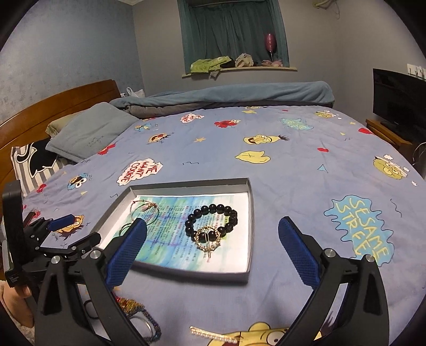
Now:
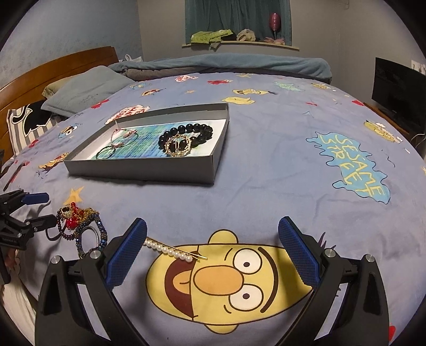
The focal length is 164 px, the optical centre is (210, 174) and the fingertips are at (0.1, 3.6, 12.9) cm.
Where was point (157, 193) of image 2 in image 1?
[200, 295]
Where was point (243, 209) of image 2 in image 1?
[275, 305]
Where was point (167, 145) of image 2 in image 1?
[196, 236]
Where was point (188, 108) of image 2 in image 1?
[208, 182]
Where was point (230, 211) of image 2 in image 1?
[264, 308]
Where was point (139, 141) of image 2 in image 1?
[162, 220]
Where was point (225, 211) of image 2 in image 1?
[261, 309]
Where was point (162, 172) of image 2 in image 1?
[201, 277]
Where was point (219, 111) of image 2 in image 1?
[239, 185]
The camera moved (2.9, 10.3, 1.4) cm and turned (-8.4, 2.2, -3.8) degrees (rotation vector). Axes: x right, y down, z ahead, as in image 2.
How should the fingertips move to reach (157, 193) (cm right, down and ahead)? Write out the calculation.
In image 1: (200, 295)
Lens distortion: too large to triangulate
Depth ~ 17.5 cm
Right of the camera ~ -6.0 cm
Down from the camera ~ 2.0 cm
Offset = (right, down, depth) - fingertips = (-6.0, 2.0, 17.5) - (0.1, 3.6, 12.9) = (-6.1, -1.6, 4.6) cm
Between the fingers? no
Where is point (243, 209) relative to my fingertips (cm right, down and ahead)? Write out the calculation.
In image 1: (275, 305)
Lens distortion: too large to triangulate
Depth ~ 14.1 cm
Right of the camera = (x - centre x) * depth / focal length = (243 - 210) * 14.1 / 164 = 2.8 cm
Down from the camera = (y - centre y) * depth / focal length = (209 - 174) * 14.1 / 164 = 3.0 cm
Offset = (right, down, depth) - fingertips = (2.8, 3.0, 14.1) - (0.1, 3.6, 12.9) = (2.7, -0.6, 1.2) cm
Between the fingers? maybe
